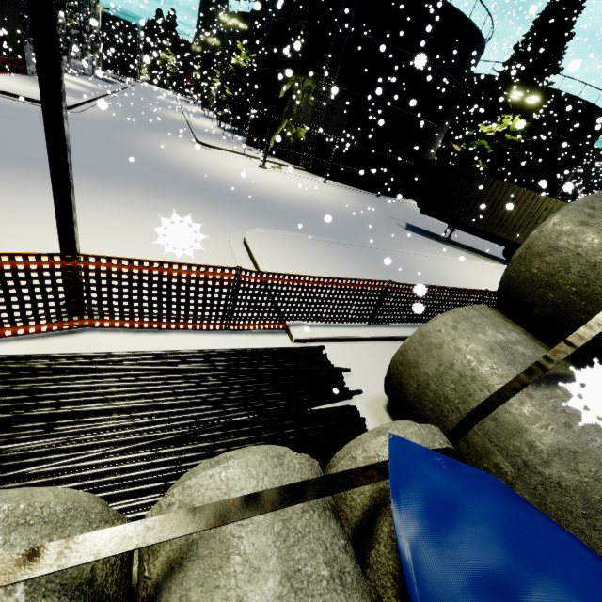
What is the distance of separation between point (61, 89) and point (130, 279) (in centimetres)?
214

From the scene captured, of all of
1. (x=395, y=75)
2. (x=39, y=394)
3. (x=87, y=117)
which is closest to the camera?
(x=39, y=394)

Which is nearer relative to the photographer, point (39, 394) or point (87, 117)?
point (39, 394)

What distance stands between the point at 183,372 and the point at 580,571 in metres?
3.95

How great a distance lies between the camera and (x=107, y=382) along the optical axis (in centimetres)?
357

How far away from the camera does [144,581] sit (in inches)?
51.7

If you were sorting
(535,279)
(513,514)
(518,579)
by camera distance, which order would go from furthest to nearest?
(535,279) > (513,514) > (518,579)

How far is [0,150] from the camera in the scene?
9656 millimetres

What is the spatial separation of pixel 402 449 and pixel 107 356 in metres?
3.86

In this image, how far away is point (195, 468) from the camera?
1.62 m

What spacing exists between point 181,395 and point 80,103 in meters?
26.1

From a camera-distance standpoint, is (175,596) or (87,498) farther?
(87,498)

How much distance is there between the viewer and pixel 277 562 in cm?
121

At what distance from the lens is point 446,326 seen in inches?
151

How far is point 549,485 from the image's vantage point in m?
2.58

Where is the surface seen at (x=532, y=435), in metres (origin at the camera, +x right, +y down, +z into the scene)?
(2.16, 1.25, 2.80)

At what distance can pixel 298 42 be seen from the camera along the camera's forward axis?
4.65 meters

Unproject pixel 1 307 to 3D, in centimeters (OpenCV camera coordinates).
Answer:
(-422, 9, 424)

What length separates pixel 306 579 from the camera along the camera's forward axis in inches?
47.1

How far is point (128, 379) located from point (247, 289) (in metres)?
2.05

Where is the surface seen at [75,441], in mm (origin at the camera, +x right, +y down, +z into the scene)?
(-2275, 1420, 3039)

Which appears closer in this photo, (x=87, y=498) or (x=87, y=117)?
(x=87, y=498)

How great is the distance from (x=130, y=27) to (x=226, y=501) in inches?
4029
